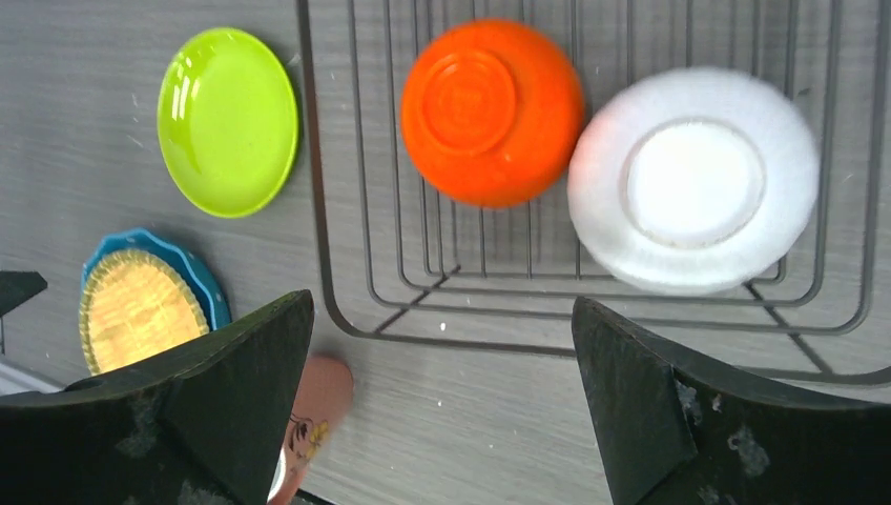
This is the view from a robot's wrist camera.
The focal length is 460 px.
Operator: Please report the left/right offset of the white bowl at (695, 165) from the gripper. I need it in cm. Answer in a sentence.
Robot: In the left-right direction, the white bowl at (695, 165) is displaced from the claw by 10.5cm to the right.
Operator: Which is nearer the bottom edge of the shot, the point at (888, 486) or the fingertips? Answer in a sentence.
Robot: The point at (888, 486) is nearer the bottom of the shot than the fingertips.
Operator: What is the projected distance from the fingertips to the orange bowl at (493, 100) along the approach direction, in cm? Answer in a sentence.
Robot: The approach depth from the fingertips to the orange bowl at (493, 100) is about 11.9cm.
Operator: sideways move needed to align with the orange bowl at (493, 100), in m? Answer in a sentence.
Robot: I need to move sideways to line up with the orange bowl at (493, 100), and the move is 0.025m to the right.
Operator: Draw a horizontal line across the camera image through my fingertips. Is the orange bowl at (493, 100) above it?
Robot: Yes.
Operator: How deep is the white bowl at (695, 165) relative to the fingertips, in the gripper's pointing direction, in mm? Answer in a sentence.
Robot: The approach depth from the fingertips to the white bowl at (695, 165) is about 66mm.
